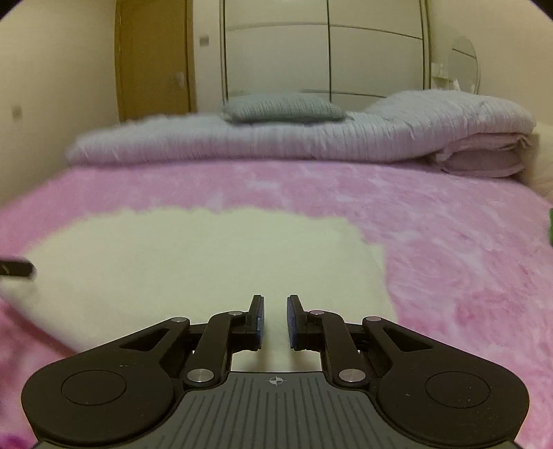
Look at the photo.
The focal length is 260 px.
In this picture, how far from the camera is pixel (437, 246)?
0.32 meters.
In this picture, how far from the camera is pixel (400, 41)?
1.39 meters.
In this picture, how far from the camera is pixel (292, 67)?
1.64 meters.
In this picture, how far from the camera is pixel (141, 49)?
1.50 meters.
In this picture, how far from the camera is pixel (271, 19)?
1.45 meters.
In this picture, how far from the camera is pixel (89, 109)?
1.51 meters.
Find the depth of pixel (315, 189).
0.54 meters.
